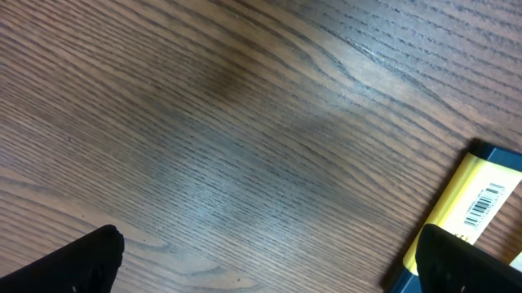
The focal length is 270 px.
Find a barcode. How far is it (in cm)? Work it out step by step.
Pixel: (488, 196)
Edges: (469, 224), (497, 184)
Size in the image = √((497 - 469)² + (224 - 184)²) = 49 px
Physical size ≈ 2.5 cm
Depth = focal length · physical size / size in the image = 270 · 2.5 / 49 = 13.8 cm
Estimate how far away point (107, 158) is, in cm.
16.3
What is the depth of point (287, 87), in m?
0.138
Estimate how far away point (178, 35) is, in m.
0.134
